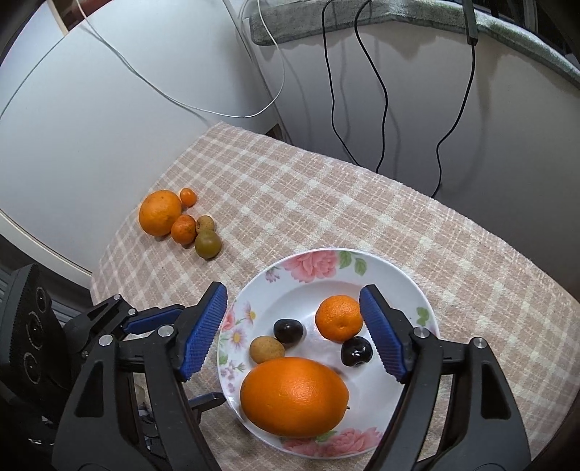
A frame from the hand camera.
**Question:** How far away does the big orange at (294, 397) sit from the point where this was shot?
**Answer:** approximately 107 mm

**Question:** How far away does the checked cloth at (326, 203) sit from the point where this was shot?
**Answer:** approximately 251 mm

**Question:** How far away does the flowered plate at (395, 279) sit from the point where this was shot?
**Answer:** approximately 158 mm

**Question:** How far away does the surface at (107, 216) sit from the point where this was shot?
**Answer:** approximately 347 mm

